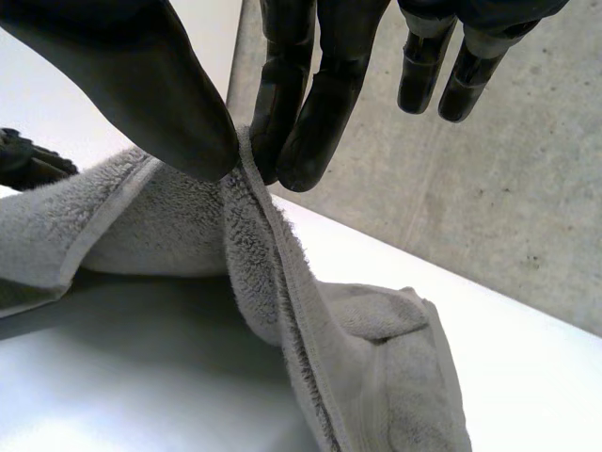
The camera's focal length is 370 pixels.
> From the spot at (x=440, y=120), how far is the spot at (x=482, y=152)?
a) 2.5 inches b) 3.6 inches c) 5.4 inches d) 1.7 inches
b)
> what's the real distance the spot at (x=524, y=167) to the spot at (x=516, y=407)
a) 33.3 inches b) 72.8 inches c) 15.2 inches d) 159.3 inches
c)
> How far back from the lens is the spot at (x=549, y=57)?
a) 57.6 inches b) 21.7 inches c) 35.4 inches
b)
> Which one is deeper in the image, the spot at (x=516, y=407) or the spot at (x=524, y=167)?
a) the spot at (x=524, y=167) b) the spot at (x=516, y=407)
a)
> am i right that the spot at (x=440, y=120) is further from camera than the spot at (x=506, y=414)
a) No b) Yes
b)
> What's the camera's distance to the spot at (x=570, y=250)?
a) 10.8 inches b) 45.1 inches c) 5.3 inches d) 22.1 inches
d)
